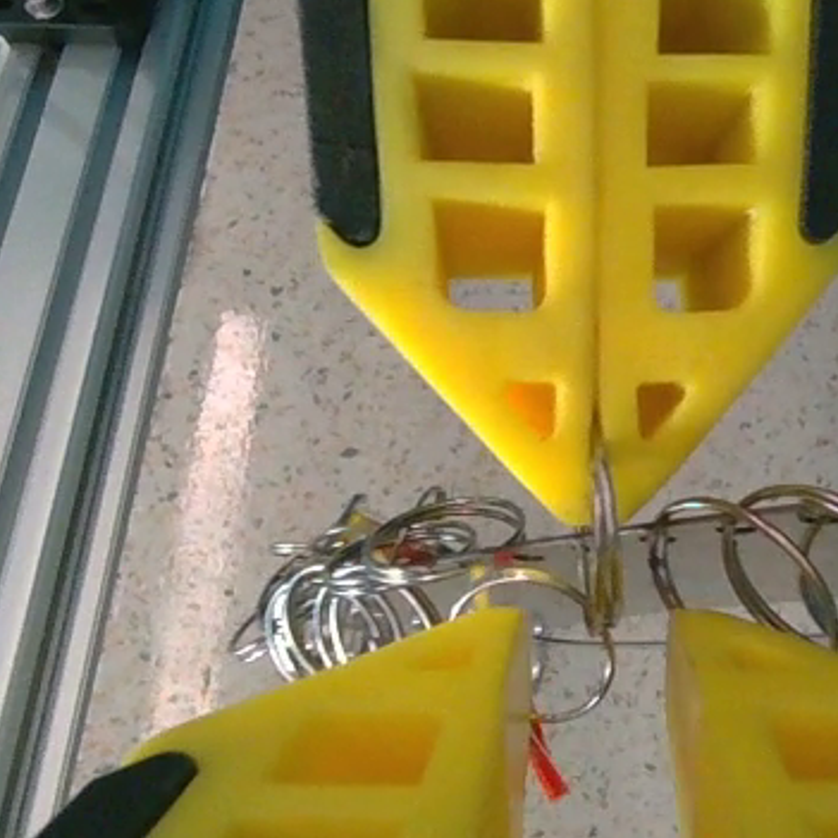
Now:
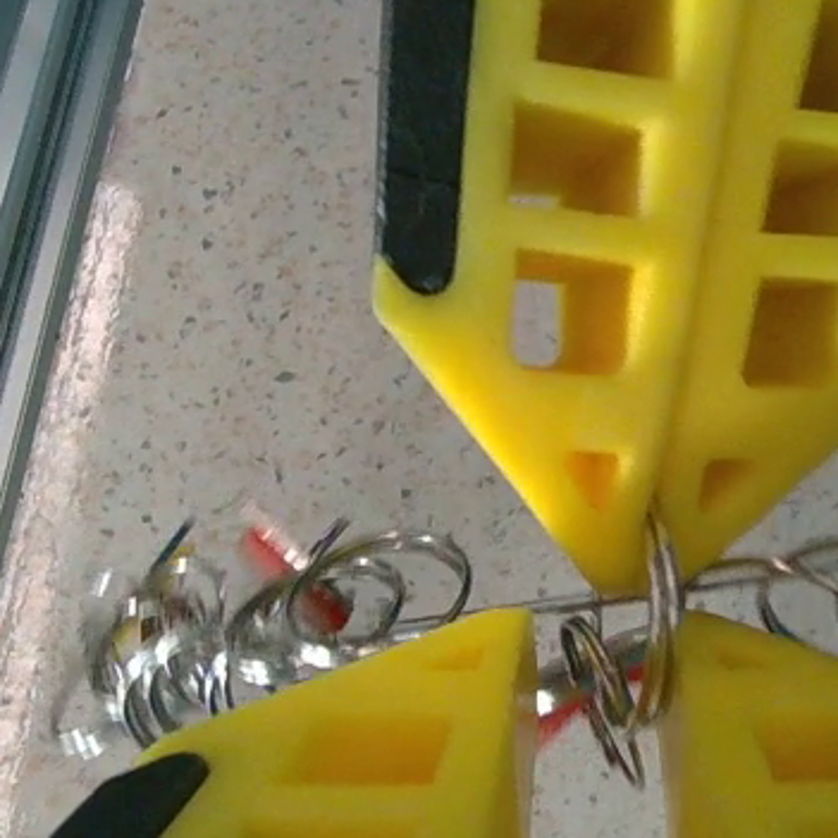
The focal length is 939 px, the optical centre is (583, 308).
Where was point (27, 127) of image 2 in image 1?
[119, 247]
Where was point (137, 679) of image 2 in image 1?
hidden
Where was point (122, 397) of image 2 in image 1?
[205, 481]
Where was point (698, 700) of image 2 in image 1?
on the gripper
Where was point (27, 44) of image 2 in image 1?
[118, 175]
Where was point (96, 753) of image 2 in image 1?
hidden
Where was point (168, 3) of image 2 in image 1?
[236, 127]
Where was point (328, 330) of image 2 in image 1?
[388, 406]
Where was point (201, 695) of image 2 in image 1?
hidden
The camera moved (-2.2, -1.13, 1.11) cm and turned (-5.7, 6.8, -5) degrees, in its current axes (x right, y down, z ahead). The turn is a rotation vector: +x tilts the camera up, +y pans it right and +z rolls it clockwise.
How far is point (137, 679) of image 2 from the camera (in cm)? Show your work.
In image 1: hidden, so can't triangulate
Depth ≈ 23.3 cm
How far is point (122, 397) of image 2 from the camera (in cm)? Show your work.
In image 1: (205, 481)
Lens distortion: small
Without the rotation = (205, 481) rotated by (5.7, -6.8, 5) degrees = (63, 353)
Disparity in x = 63 − 122 = -59 px
Pixels from centre = 63 − 583 = -520 px
Depth = (focal length × move right − pixels from centre × move ahead) ÷ disparity = (939 × (-2.2) − (-520) × 1.11) ÷ (-59) = (-2065.8 − (-577.2)) ÷ (-59) = -1488.6 ÷ (-59) = 25.2 cm
